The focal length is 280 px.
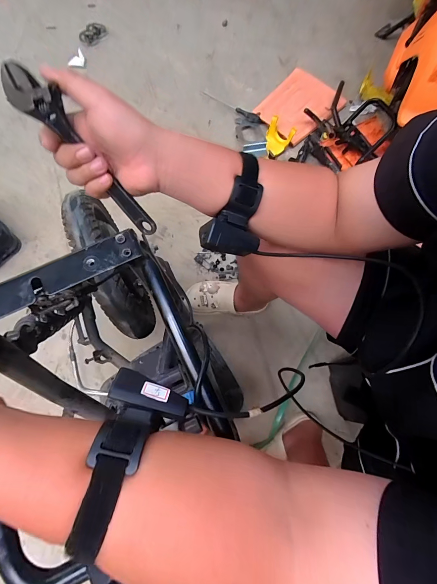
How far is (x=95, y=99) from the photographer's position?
236 mm

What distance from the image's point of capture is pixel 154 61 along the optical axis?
47.56 inches

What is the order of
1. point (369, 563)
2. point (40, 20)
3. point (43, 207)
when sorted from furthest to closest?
point (40, 20)
point (43, 207)
point (369, 563)

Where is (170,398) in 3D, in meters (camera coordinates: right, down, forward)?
(-0.042, 0.094, 0.252)

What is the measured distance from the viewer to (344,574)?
169 mm

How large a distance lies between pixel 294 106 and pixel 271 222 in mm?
1043

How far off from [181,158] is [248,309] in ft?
2.038

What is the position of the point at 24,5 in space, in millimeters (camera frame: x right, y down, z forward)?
(-860, -1268, 1126)

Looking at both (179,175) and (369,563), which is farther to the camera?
(179,175)

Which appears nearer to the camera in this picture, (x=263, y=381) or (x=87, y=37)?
(x=263, y=381)

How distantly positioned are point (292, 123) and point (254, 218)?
1.001 m

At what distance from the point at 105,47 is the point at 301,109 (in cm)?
88.6

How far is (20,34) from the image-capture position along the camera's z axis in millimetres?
1156

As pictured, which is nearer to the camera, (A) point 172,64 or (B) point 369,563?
(B) point 369,563

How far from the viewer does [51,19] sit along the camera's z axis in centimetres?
118.1

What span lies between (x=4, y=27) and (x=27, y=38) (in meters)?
0.124

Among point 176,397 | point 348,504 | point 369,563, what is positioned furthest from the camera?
point 176,397

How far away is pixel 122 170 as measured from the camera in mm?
279

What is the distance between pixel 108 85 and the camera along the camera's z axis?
1137mm

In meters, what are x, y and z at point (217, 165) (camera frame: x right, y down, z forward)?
(-0.001, -0.138, 0.291)

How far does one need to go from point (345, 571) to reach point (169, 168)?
1.075ft

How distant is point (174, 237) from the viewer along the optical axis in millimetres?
977

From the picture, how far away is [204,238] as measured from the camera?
31.3 cm
